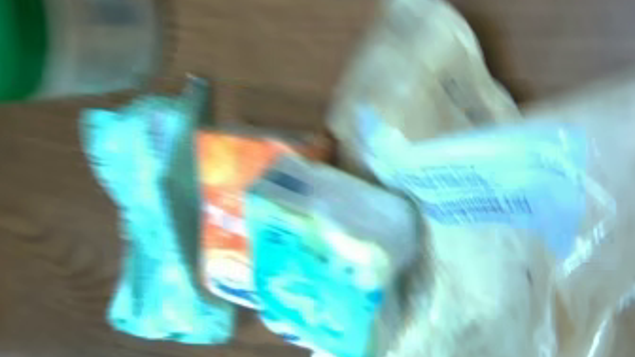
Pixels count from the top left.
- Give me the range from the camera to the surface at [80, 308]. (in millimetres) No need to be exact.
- Approximately 399 mm.
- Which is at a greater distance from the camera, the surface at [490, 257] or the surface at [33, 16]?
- It would be the surface at [33, 16].
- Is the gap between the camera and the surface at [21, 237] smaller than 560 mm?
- Yes
